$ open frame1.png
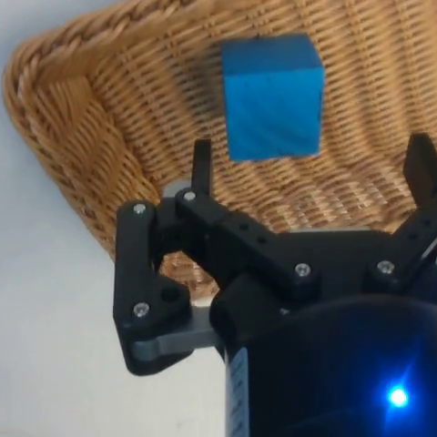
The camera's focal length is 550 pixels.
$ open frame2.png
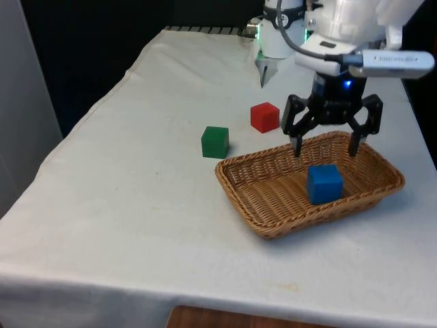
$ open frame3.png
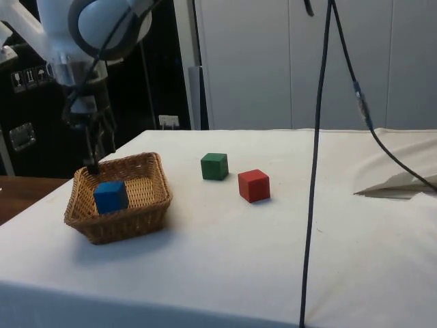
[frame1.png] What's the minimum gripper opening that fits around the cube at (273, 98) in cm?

Roughly 5.0 cm.

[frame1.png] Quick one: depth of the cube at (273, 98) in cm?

Roughly 27.8 cm.

